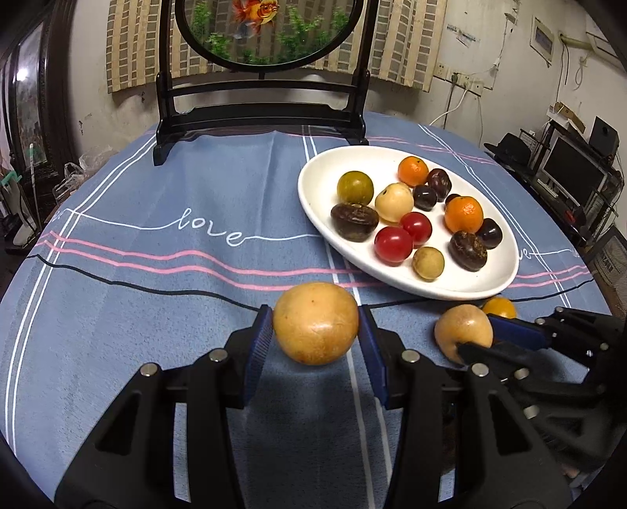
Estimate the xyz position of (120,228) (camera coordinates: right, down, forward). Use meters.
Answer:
(-0.199, -0.021, 0.190)

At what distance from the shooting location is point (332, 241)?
6.68 inches

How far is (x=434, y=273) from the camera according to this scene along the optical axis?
17.4 centimetres

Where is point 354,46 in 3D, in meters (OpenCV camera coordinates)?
(0.157, -0.775, 0.672)

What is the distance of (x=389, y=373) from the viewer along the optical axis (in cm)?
7.1

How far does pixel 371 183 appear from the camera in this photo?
22.9 centimetres

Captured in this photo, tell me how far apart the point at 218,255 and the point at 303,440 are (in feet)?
0.485

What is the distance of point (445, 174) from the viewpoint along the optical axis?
0.897 ft

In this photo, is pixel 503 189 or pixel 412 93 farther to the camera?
pixel 412 93

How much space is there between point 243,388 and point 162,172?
0.322 m

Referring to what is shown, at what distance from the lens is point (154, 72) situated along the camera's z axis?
0.633m

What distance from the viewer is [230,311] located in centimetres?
15.0

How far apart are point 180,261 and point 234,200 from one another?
95 millimetres

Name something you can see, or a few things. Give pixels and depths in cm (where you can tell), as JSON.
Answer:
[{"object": "blue tablecloth", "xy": [157, 255], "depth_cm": 17.5}, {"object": "round tan fruit", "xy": [316, 323], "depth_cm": 10.4}, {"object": "white oval plate", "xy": [486, 284]}]

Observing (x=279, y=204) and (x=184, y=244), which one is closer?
(x=184, y=244)

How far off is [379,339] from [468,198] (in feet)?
0.695

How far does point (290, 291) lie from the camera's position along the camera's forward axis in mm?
123

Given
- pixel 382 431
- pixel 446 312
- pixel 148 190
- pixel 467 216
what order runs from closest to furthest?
pixel 382 431
pixel 446 312
pixel 467 216
pixel 148 190
